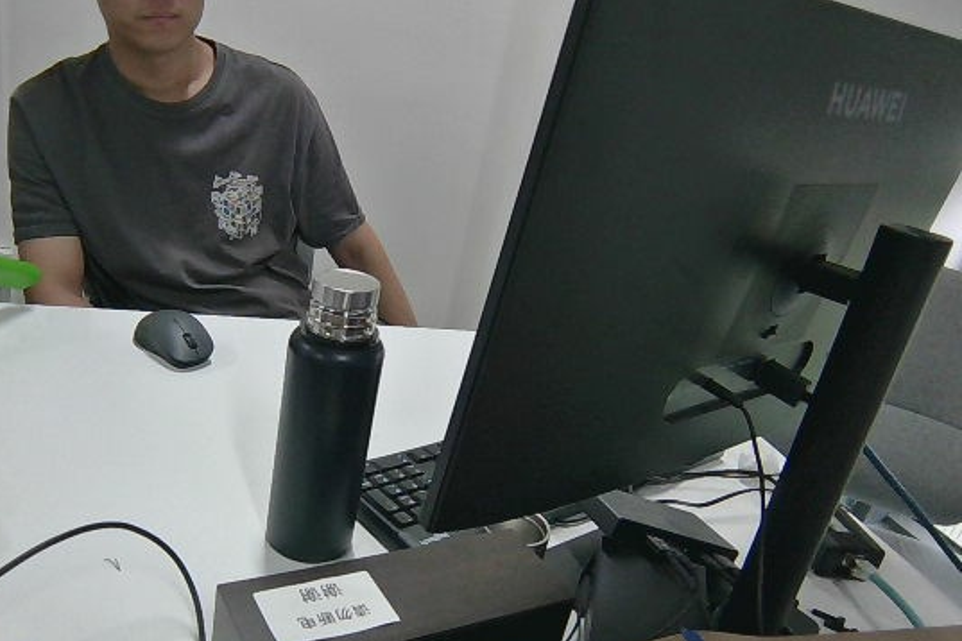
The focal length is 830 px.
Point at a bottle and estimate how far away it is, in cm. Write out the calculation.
Pixel: (335, 353)
Endpoints: (282, 408), (371, 423)
Span in the image = √((371 − 282)² + (423 − 408)²) = 90 px
Real span ≈ 6.5 cm
Depth = focal length × real span / span in the image = 830 × 6.5 / 90 = 59.9 cm
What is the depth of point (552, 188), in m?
0.384
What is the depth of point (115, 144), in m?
1.170
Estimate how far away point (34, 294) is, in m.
1.117
